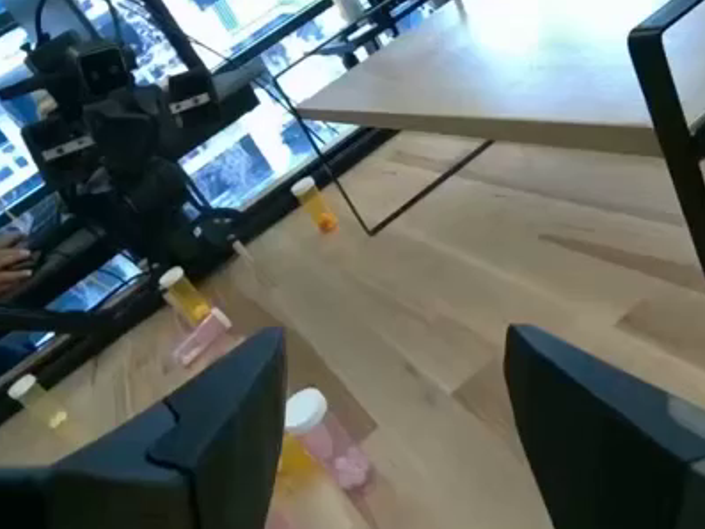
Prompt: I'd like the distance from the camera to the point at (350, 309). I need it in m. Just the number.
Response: 0.492

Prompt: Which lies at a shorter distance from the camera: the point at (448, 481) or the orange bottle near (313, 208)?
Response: point at (448, 481)

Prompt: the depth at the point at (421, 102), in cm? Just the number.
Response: 33.3

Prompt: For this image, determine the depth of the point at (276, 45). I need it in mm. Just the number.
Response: 3331

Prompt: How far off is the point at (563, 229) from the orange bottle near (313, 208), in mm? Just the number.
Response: 314

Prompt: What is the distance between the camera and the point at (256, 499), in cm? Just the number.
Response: 8.4

